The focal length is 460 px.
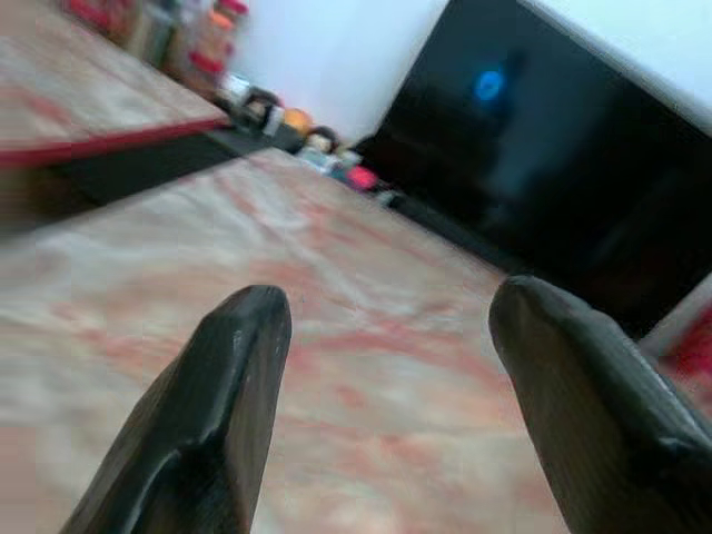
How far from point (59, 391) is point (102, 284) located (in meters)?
0.093

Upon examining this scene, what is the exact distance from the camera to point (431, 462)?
329mm

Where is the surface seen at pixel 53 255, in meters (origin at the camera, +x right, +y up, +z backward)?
(-0.201, 0.010, -0.293)

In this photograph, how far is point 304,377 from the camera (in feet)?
1.088

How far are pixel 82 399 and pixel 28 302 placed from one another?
7.4 centimetres

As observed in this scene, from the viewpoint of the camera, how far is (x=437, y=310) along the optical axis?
59.5 cm

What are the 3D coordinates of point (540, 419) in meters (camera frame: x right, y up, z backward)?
(0.031, -0.026, -0.079)

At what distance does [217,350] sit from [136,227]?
1.142 feet

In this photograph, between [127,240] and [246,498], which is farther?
[127,240]

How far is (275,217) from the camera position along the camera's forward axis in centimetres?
54.7

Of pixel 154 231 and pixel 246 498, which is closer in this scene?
pixel 246 498

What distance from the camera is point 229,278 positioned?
0.387m

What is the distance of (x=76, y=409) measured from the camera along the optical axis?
8.59 inches

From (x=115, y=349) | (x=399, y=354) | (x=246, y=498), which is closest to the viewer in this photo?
(x=246, y=498)

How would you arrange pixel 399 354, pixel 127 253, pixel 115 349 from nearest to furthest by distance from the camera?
pixel 115 349
pixel 127 253
pixel 399 354

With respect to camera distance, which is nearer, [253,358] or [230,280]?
[253,358]

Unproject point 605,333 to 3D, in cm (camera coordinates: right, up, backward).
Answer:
(3.8, -1.0, -7.1)

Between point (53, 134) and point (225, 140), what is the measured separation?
1.193ft

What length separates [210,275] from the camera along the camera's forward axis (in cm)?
37.5

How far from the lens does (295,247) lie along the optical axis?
20.01 inches

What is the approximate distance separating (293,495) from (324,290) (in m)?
0.240

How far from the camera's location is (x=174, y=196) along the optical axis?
1.478 ft

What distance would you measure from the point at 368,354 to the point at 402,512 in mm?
152
